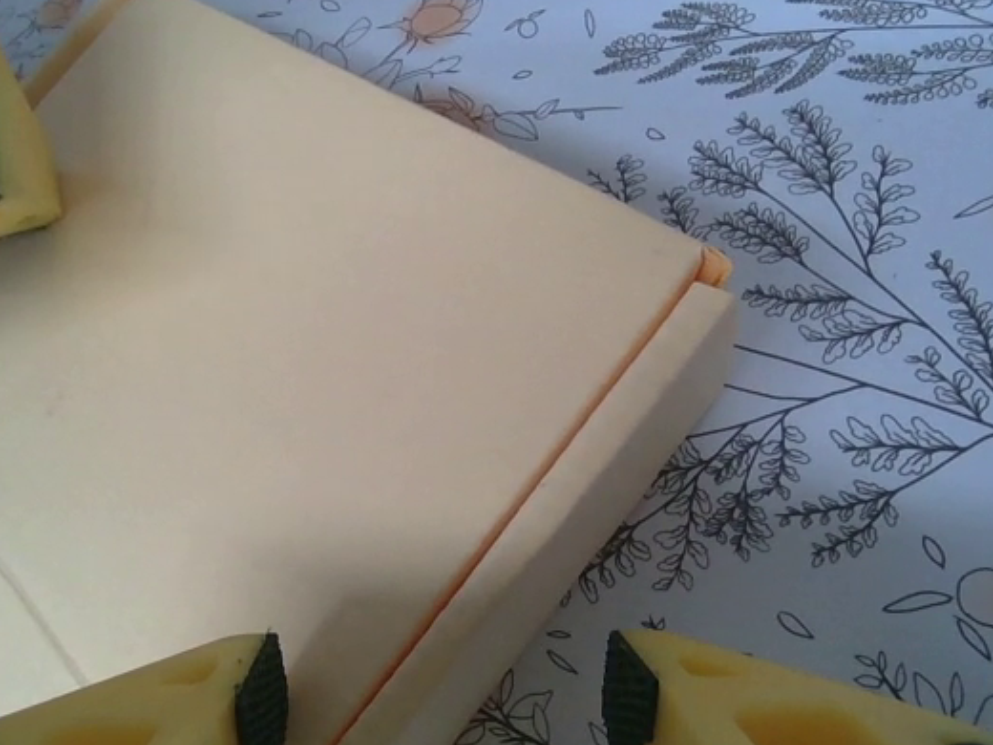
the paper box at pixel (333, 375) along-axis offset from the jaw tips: 3.4 cm
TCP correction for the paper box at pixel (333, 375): 1.7 cm to the left and 2.5 cm up
